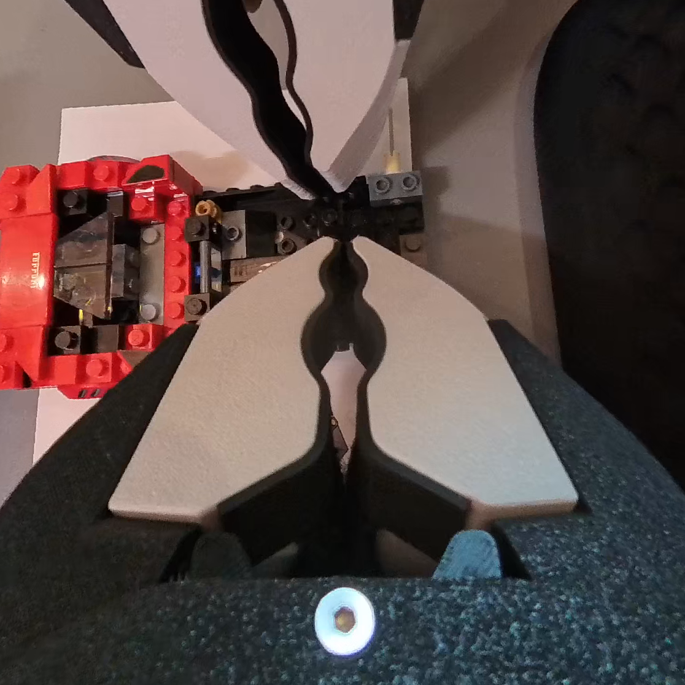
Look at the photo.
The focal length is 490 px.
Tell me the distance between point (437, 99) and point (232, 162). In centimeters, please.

7.4

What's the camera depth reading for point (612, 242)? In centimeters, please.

13.3

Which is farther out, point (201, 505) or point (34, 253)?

point (34, 253)

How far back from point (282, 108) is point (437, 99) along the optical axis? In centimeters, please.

3.8

